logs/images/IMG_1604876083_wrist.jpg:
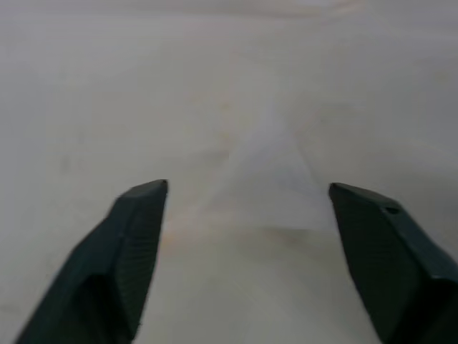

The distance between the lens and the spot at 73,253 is 6.1cm.
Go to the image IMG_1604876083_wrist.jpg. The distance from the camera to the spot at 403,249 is 6.3cm.
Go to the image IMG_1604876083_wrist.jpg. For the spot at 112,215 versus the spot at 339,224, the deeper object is the spot at 339,224.
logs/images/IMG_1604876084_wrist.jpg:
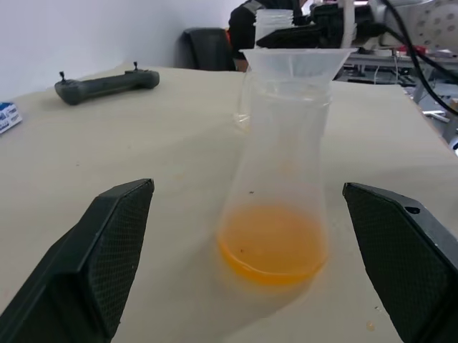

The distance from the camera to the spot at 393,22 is 31.2cm.
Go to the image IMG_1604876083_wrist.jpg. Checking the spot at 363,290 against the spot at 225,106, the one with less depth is the spot at 363,290.
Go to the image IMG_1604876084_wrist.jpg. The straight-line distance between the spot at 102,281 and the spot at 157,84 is 67.2cm.
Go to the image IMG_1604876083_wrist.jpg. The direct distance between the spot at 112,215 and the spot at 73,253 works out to 1.2cm.
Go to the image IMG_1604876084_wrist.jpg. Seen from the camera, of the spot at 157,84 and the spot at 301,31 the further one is the spot at 157,84.
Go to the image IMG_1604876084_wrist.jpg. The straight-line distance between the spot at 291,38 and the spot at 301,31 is 1.2cm.
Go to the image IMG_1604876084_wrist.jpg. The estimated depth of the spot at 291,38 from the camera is 30.5cm.
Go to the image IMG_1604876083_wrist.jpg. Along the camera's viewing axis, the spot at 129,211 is 7.0cm out.
